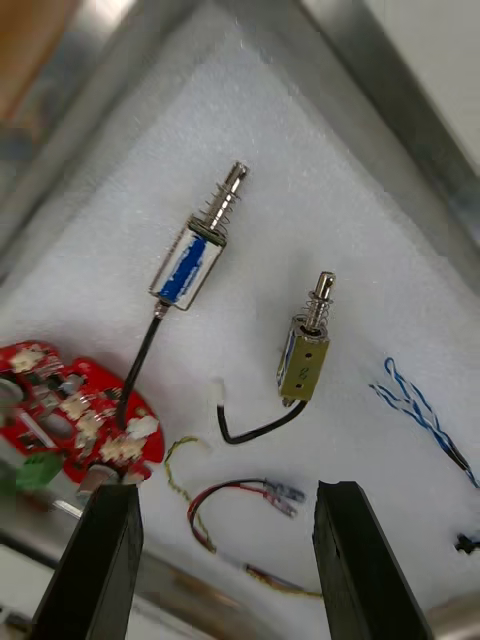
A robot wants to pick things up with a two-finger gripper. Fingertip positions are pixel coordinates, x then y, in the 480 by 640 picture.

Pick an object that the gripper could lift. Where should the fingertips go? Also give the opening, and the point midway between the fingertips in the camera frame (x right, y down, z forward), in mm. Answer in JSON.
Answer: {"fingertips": [[262, 319], [348, 337]], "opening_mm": 36, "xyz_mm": [31, 7, 159]}

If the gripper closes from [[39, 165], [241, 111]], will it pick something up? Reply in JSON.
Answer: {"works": false, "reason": "misses"}

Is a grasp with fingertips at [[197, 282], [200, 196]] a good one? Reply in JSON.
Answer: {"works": false, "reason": "finger_hits_object"}

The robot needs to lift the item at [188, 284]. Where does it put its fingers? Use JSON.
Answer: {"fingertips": [[142, 233], [234, 284]]}

